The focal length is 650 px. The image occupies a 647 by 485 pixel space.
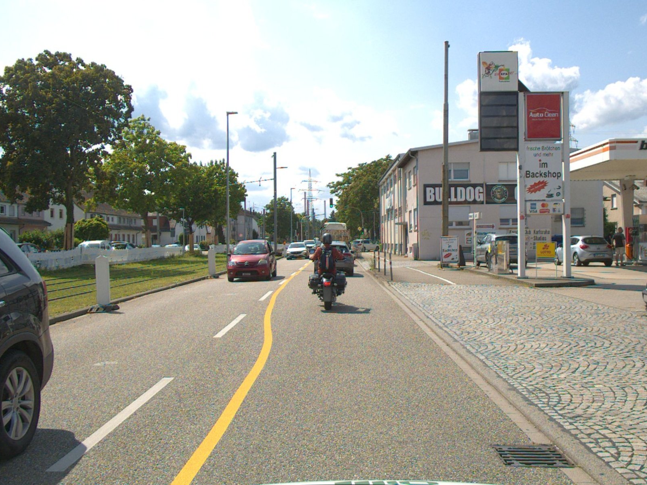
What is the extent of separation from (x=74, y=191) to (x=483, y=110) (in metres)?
29.9

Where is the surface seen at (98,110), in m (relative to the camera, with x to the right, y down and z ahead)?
(-13.40, -7.54, 39.58)

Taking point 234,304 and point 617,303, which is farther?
point 234,304

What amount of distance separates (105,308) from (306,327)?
577 cm

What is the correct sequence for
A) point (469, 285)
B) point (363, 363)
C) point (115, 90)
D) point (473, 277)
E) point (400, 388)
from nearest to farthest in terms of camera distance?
point (400, 388)
point (363, 363)
point (469, 285)
point (473, 277)
point (115, 90)

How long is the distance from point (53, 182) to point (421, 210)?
23.7 m

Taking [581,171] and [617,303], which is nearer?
[617,303]

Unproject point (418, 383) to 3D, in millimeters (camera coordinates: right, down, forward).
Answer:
(1045, 1475, 7120)

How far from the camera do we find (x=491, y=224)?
4579 centimetres

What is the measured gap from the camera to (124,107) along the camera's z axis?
39386 mm

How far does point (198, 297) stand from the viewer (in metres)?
18.0

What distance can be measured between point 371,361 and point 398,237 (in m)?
52.0

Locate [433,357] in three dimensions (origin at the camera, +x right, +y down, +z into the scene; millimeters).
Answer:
(1452, 1451, 8560)

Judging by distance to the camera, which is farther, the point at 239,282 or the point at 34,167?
the point at 34,167

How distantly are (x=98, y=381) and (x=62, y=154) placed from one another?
31.3 metres

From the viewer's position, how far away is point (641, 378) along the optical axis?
6.78 metres

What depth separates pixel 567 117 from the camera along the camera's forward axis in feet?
71.2

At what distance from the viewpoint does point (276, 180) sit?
66.7 meters

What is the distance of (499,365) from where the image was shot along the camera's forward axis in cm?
785

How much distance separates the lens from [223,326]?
11659mm

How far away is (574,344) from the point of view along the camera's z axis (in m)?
9.03

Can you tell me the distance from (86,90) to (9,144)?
499 cm

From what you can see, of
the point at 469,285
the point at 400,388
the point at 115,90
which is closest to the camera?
the point at 400,388
